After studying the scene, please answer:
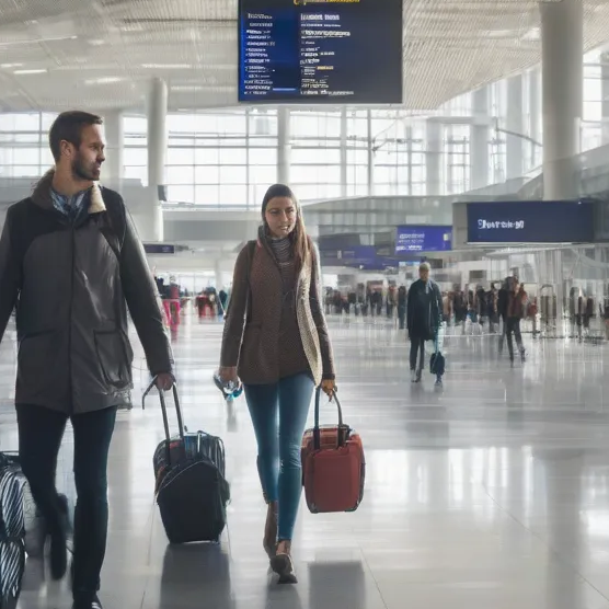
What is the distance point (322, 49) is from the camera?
2031 cm

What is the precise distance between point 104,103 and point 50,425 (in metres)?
62.0

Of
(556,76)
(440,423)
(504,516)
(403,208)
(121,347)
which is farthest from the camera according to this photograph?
(403,208)

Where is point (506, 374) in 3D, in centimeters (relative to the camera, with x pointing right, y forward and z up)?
(298, 2018, -103)

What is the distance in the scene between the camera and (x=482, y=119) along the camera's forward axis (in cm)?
6114

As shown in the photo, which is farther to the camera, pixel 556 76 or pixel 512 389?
pixel 556 76

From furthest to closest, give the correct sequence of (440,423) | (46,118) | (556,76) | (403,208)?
(46,118)
(403,208)
(556,76)
(440,423)

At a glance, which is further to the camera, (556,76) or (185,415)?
(556,76)

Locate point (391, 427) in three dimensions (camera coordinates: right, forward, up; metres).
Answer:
(0.75, 11.83, -1.06)

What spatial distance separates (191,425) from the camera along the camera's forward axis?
1198 centimetres

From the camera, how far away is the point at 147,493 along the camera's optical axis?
802cm

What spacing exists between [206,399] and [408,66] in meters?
28.6

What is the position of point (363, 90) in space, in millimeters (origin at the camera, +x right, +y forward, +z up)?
(865, 20195, 3173)

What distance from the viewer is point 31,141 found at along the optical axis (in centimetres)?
7818

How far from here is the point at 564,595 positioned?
528cm

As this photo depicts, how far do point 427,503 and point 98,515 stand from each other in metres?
2.99

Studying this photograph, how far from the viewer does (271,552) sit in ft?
19.2

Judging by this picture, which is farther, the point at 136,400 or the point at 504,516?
the point at 136,400

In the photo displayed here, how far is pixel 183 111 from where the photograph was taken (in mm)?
78721

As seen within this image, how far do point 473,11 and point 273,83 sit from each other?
1411 cm

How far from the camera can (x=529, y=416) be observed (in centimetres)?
1280

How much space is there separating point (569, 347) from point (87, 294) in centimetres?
2619

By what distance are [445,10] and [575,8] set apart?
11.1ft
